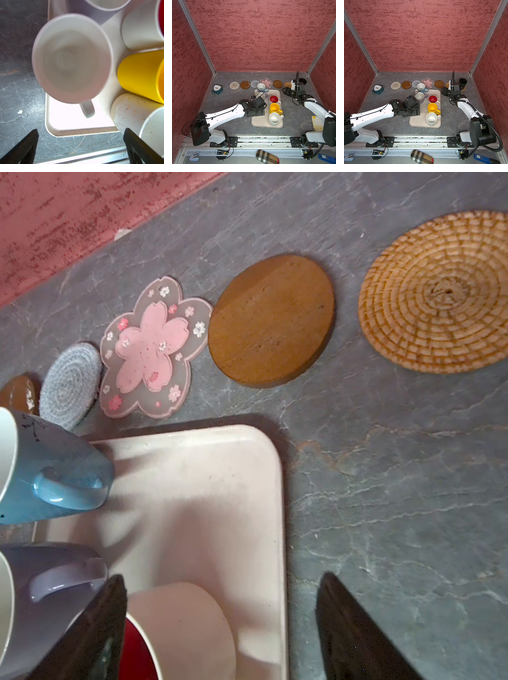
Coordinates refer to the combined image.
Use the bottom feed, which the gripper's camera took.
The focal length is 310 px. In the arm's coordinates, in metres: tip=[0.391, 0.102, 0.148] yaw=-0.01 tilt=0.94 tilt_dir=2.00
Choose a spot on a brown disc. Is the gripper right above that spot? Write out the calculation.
Brown disc: pixel (271, 320)
Spot straight below the gripper: (322, 569)
Gap right in the image ≈ -0.019 m
Gap up in the image ≈ 0.174 m
Image right, in the arm's axes = (cos(yaw), sin(yaw)) = (cos(-0.01), sin(-0.01)) = (1.000, -0.010)
Image up, in the arm's axes = (-sin(yaw), cos(yaw)) = (0.010, 1.000)
Move = gap right × image right + gap up × image up = -0.019 × (1.000, -0.010) + 0.174 × (0.010, 1.000) = (-0.017, 0.174) m
Target = tip + move = (0.391, 0.102) + (-0.017, 0.174) = (0.374, 0.276) m
Length of the move = √((-0.017)² + 0.174²) = 0.175 m
Lined up (within 0.02 m)? 0.175 ≥ 0.02, so no
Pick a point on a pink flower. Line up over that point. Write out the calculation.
Pink flower: pixel (150, 349)
Spot straight below the gripper: (322, 569)
Gap right in the image ≈ -0.154 m
Gap up in the image ≈ 0.191 m
Image right, in the arm's axes = (cos(yaw), sin(yaw)) = (cos(-0.01), sin(-0.01)) = (1.000, -0.010)
Image up, in the arm's axes = (-sin(yaw), cos(yaw)) = (0.010, 1.000)
Move = gap right × image right + gap up × image up = -0.154 × (1.000, -0.010) + 0.191 × (0.010, 1.000) = (-0.152, 0.193) m
Target = tip + move = (0.391, 0.102) + (-0.152, 0.193) = (0.239, 0.295) m
Length of the move = √((-0.152)² + 0.193²) = 0.246 m
Lined up to begin with (within 0.02 m)? 0.246 ≥ 0.02, so no
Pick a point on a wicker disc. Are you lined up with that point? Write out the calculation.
Wicker disc: pixel (461, 291)
Spot straight below the gripper: (322, 569)
Gap right in the image ≈ 0.104 m
Gap up in the image ≈ 0.157 m
Image right, in the arm's axes = (cos(yaw), sin(yaw)) = (cos(-0.01), sin(-0.01)) = (1.000, -0.010)
Image up, in the arm's axes = (-sin(yaw), cos(yaw)) = (0.010, 1.000)
Move = gap right × image right + gap up × image up = 0.104 × (1.000, -0.010) + 0.157 × (0.010, 1.000) = (0.106, 0.156) m
Target = tip + move = (0.391, 0.102) + (0.106, 0.156) = (0.497, 0.258) m
Length of the move = √(0.106² + 0.156²) = 0.189 m
Lined up (within 0.02 m)? 0.189 ≥ 0.02, so no
